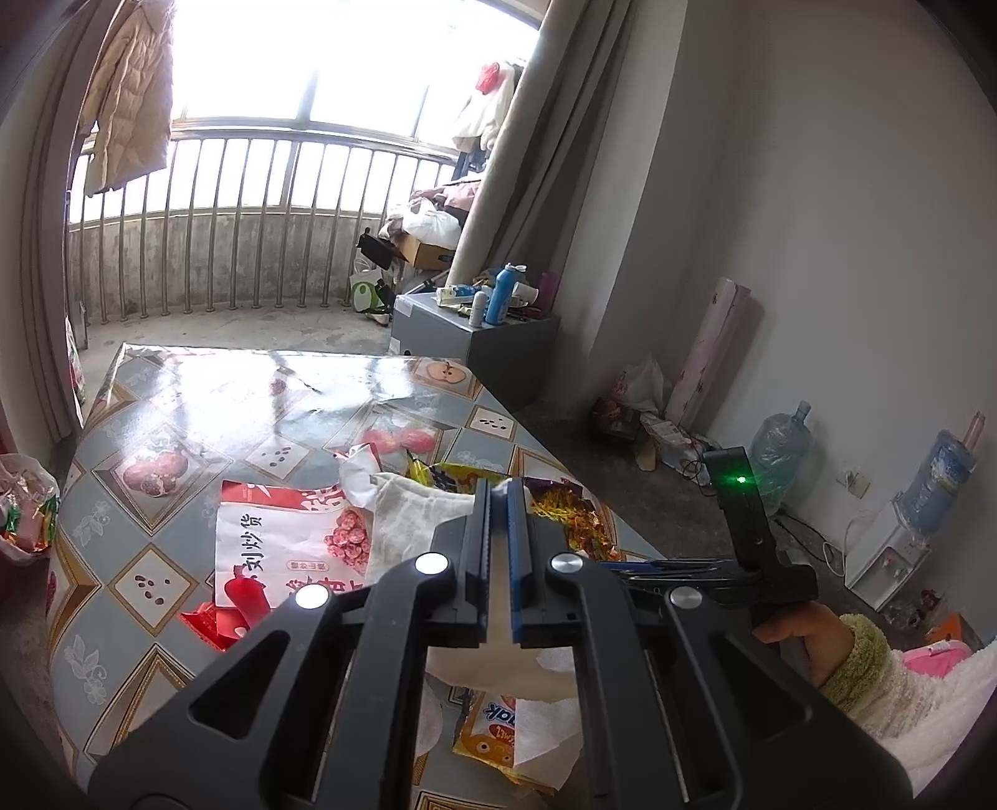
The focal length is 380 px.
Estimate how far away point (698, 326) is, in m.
1.70
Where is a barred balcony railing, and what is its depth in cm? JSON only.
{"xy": [257, 212], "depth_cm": 165.3}
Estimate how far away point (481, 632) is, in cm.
6.8
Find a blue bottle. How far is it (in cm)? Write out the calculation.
Pixel: (510, 274)
Edges: (487, 322), (517, 266)
Apparent size = √((517 − 487)² + (322 − 266)²) = 64 px
Actual size ≈ 20.1 cm
Distance = focal length × actual size ÷ apparent size = 380 × 20.1 ÷ 64 = 119.3 cm
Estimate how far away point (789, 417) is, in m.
1.28
